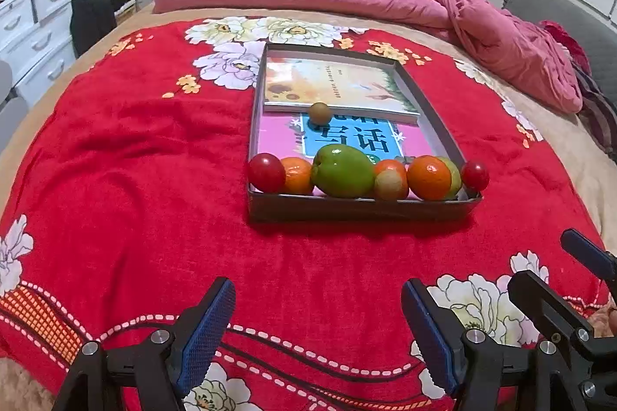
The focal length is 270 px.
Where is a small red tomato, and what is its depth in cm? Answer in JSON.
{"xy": [475, 176], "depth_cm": 22.6}
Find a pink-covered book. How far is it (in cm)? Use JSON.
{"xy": [348, 136], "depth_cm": 29.3}
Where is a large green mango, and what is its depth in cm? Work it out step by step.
Pixel: (343, 171)
Endpoints: (311, 167), (375, 174)
Size in the image = sqrt((375 - 311)**2 + (174 - 167)**2) = 64 px
Physical size ~ 4.9 cm
Distance from the camera = focal length * physical size / size in the image = 270 * 4.9 / 64 = 20.7 cm
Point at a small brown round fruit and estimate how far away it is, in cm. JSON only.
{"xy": [320, 113], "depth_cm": 28.1}
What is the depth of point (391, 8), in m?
0.608
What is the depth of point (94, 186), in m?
0.201
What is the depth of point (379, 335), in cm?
18.6
